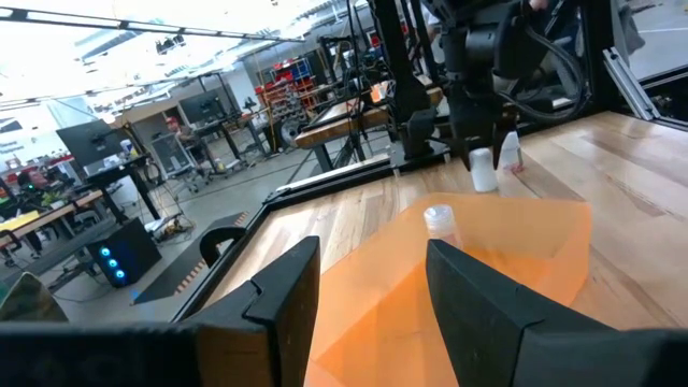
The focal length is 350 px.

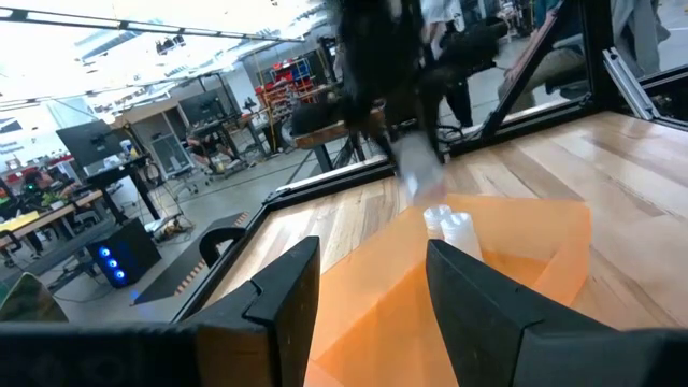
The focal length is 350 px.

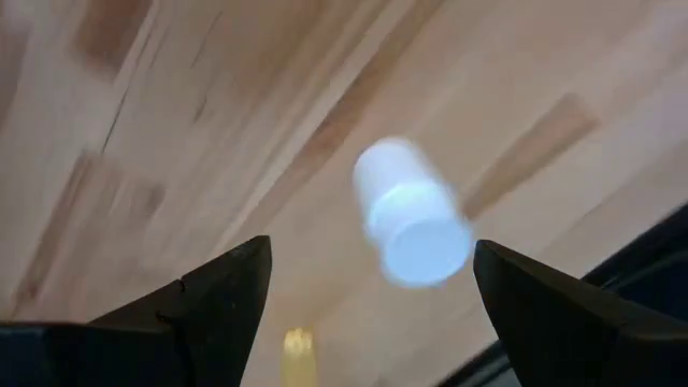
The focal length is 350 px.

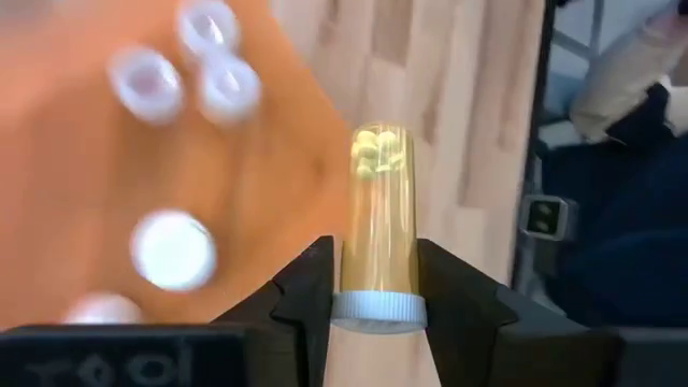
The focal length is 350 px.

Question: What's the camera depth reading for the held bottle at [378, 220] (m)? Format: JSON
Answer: {"estimate_m": 0.10}

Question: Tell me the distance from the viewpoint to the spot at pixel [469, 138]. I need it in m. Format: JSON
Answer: {"estimate_m": 0.39}

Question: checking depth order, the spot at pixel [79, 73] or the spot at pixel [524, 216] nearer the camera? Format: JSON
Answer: {"estimate": "spot at pixel [79, 73]"}

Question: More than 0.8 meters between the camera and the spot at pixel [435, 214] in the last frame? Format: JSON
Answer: {"estimate": false}

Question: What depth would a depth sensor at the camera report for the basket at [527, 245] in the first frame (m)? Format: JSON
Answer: {"estimate_m": 0.37}

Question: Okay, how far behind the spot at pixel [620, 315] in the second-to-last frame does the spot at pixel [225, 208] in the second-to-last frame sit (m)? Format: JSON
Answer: {"estimate_m": 0.14}

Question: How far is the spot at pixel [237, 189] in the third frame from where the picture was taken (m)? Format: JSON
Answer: {"estimate_m": 0.20}

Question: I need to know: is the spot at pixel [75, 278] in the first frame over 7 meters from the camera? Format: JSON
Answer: {"estimate": false}

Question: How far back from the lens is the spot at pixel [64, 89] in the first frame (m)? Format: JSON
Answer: {"estimate_m": 4.46}

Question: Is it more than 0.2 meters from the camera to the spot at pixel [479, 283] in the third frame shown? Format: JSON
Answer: {"estimate": false}

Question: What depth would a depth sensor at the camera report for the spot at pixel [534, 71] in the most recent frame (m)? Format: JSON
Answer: {"estimate_m": 0.44}

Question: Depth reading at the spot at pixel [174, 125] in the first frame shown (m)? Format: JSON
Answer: {"estimate_m": 5.15}

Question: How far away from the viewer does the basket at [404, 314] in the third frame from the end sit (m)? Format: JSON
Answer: {"estimate_m": 0.37}

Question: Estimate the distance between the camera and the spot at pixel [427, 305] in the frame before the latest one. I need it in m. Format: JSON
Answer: {"estimate_m": 0.27}

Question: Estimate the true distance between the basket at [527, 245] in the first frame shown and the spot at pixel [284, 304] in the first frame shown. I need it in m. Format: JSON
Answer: {"estimate_m": 0.36}

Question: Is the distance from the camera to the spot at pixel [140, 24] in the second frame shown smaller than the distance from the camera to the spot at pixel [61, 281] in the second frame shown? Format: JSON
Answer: {"estimate": false}

